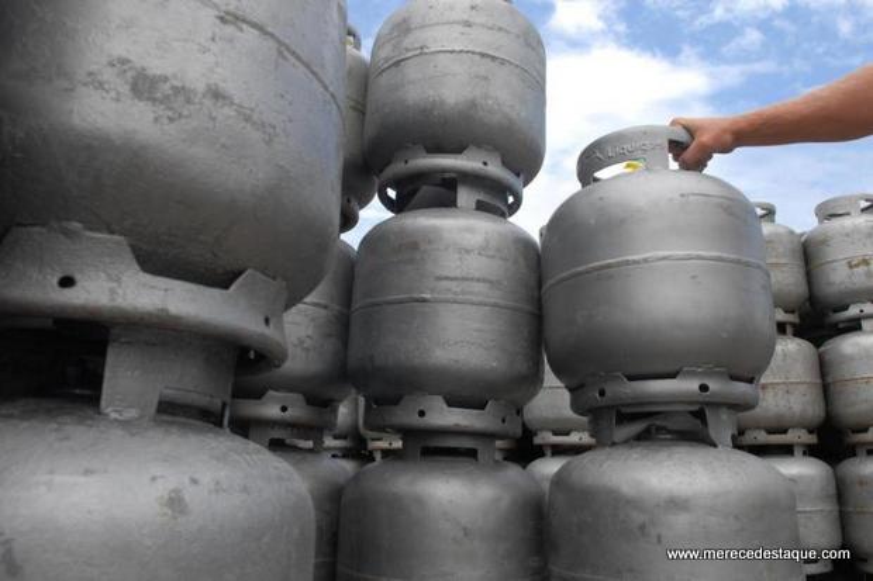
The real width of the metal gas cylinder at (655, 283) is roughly 0.4 meters.
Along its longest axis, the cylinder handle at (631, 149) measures 0.2 meters.
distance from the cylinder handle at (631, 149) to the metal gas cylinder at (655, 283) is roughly 0.3 meters
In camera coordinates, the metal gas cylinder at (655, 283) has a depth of 1.4 meters.
